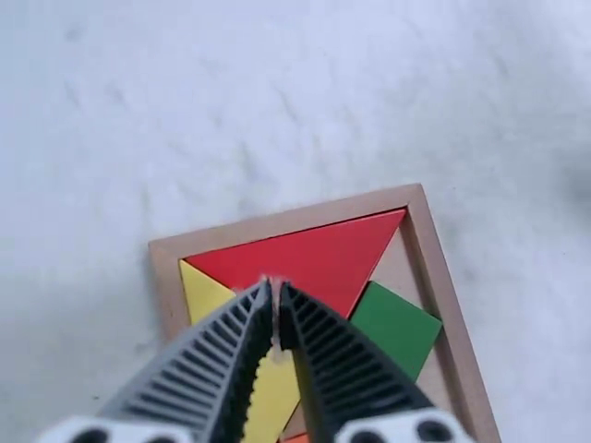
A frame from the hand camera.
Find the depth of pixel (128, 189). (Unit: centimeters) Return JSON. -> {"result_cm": 17}
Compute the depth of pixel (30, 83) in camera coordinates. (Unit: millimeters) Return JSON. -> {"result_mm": 173}
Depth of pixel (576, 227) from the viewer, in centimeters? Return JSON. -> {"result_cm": 19}
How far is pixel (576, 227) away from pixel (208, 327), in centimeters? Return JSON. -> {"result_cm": 18}
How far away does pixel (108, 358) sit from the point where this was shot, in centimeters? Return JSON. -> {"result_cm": 16}
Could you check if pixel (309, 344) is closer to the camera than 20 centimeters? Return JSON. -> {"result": true}
